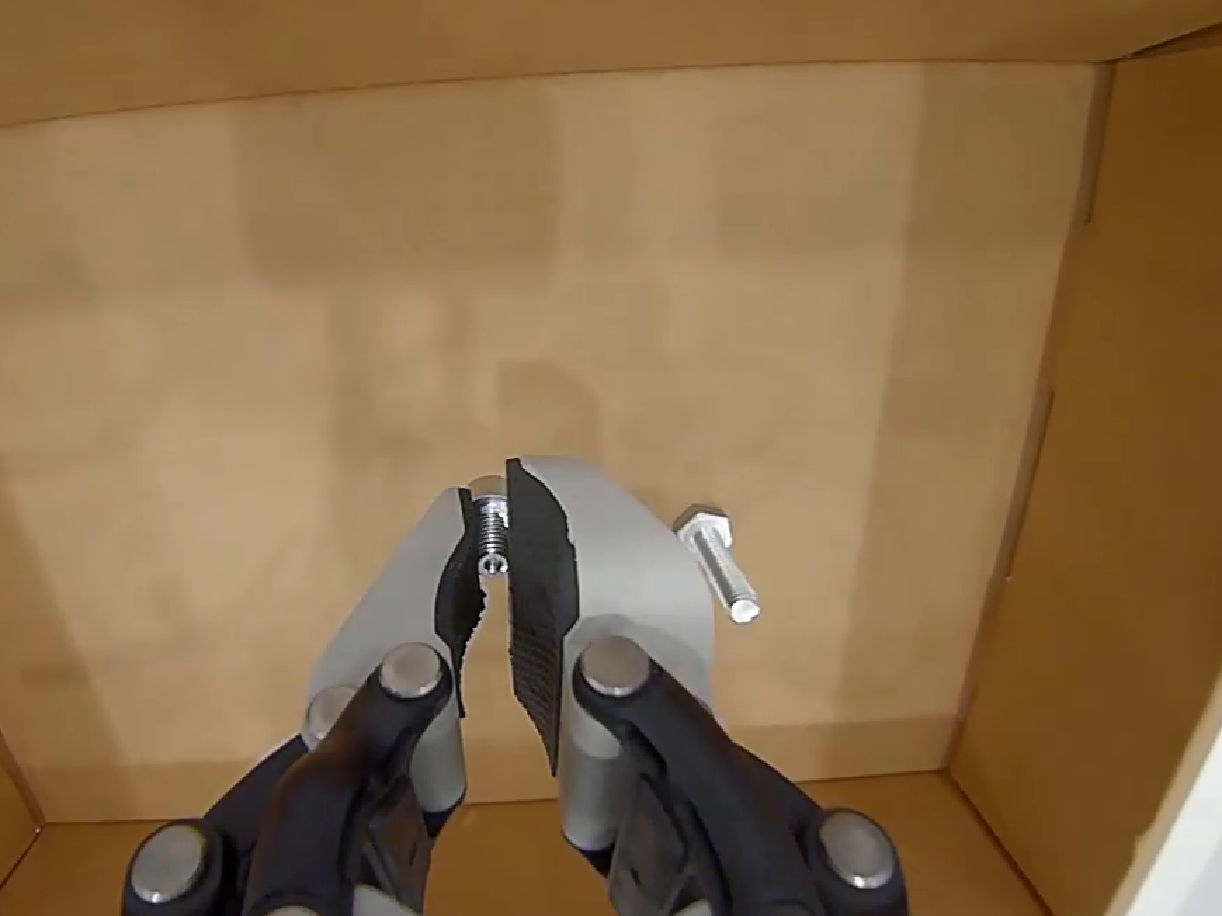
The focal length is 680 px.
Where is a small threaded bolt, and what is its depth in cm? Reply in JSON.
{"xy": [499, 542], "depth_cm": 12.5}
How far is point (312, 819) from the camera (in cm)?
7.0
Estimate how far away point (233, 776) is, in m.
0.214
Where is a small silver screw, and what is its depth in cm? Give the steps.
Position in the image: (704, 527)
Endpoints: (691, 508), (759, 614)
Apparent span = √((759 - 691)² + (614 - 508)²) = 126 px
Physical span ≈ 3.2 cm
Depth = focal length · physical span / apparent span = 680 · 3.2 / 126 = 17.3 cm
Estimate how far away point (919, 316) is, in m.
0.158
